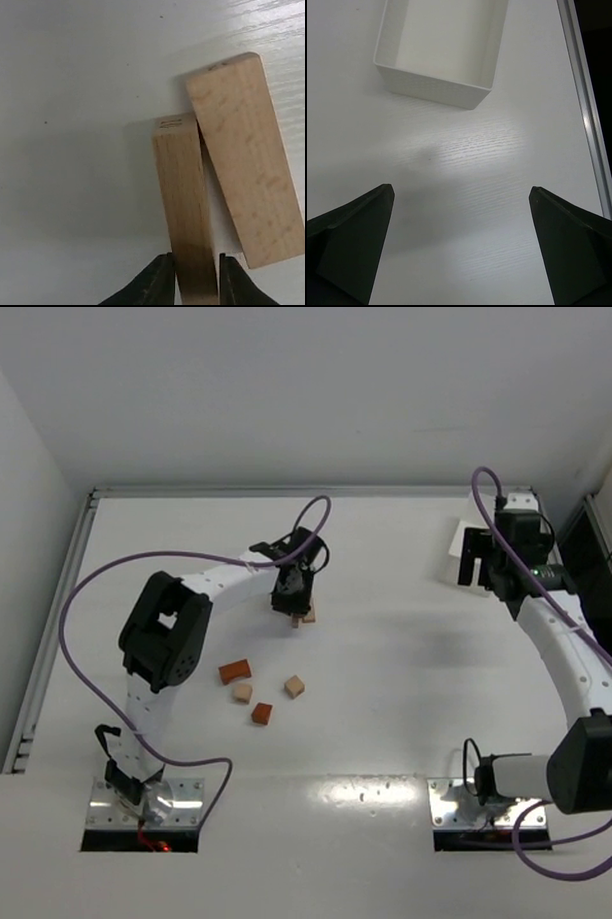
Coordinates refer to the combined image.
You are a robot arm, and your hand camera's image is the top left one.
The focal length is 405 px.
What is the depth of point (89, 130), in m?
0.144
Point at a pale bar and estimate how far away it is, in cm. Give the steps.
Pixel: (185, 201)
Edges: (167, 222), (209, 216)
Span in the image = √((209 − 167)² + (222 − 216)²) = 42 px
True span ≈ 1.4 cm
Depth = focal length × true span / span in the image = 405 × 1.4 / 42 = 13.5 cm
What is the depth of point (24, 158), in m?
0.147
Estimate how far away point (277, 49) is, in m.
0.135
